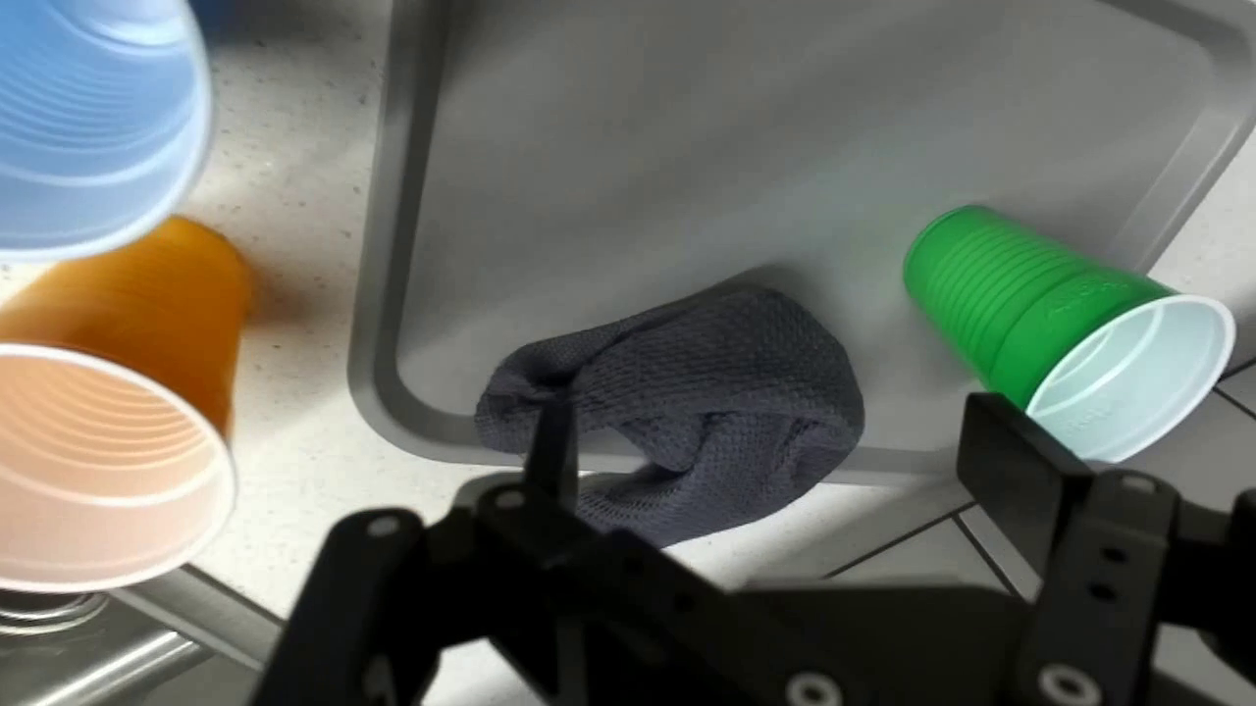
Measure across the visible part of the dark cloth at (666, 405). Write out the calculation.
True size ≈ 11.8 cm
Edges: (641, 313), (703, 534)
Size in pixels = sqrt((703 - 641)^2 + (534 - 313)^2) = 230 px
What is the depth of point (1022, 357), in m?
0.289
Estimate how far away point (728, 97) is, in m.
0.304
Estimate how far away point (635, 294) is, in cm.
34.9
